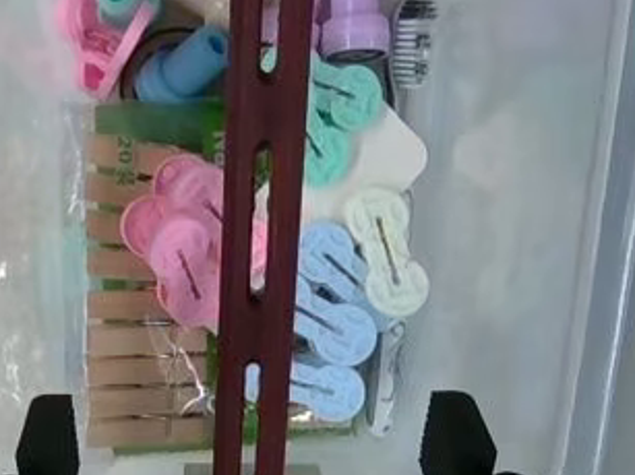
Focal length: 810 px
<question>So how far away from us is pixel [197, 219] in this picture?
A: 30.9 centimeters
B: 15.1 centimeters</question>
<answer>A</answer>
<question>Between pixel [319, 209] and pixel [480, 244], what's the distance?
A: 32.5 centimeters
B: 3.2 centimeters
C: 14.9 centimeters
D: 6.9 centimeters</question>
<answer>D</answer>
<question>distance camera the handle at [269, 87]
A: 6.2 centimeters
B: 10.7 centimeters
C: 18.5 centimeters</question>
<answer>C</answer>
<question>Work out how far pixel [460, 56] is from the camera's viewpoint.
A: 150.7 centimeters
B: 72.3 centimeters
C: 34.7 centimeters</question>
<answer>C</answer>
